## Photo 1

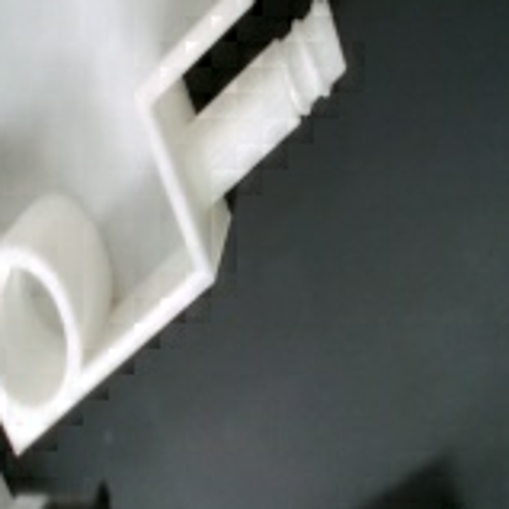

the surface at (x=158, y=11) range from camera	15.4cm
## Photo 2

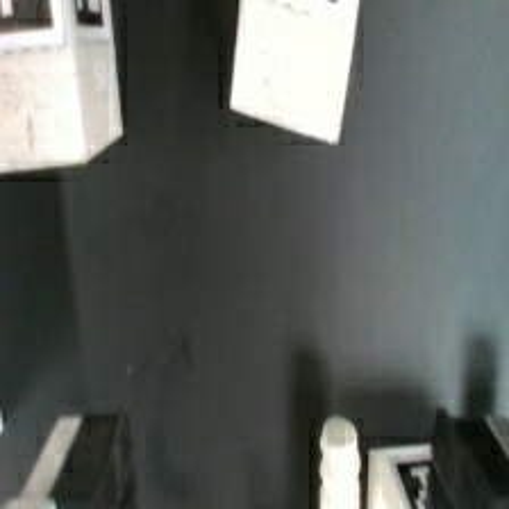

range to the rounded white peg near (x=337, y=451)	13.6cm
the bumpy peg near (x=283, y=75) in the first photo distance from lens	13.7cm
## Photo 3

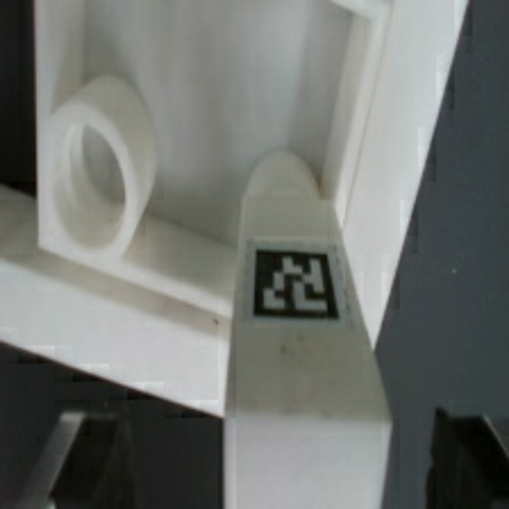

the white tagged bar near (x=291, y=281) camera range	9.7cm
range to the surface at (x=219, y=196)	15.2cm
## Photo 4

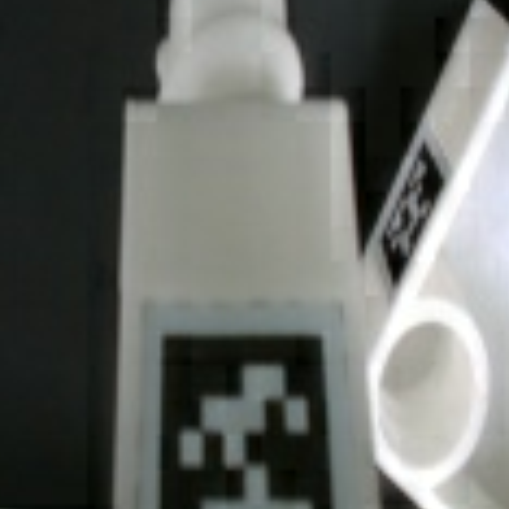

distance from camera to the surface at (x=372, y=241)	21.0cm
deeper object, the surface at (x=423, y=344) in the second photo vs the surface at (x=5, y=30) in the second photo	the surface at (x=423, y=344) in the second photo
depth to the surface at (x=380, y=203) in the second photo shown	13.4cm
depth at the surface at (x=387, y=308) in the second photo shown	14.1cm
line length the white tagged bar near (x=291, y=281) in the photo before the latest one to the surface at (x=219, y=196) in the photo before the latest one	6.4cm
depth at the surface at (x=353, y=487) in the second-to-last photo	7.3cm
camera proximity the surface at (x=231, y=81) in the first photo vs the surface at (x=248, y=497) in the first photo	the surface at (x=231, y=81) in the first photo
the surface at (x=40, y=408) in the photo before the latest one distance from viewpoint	18.1cm
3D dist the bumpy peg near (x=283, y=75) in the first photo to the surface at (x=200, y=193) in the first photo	3.1cm
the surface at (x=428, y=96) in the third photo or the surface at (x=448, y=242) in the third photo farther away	the surface at (x=448, y=242) in the third photo
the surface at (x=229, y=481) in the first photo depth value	19.0cm
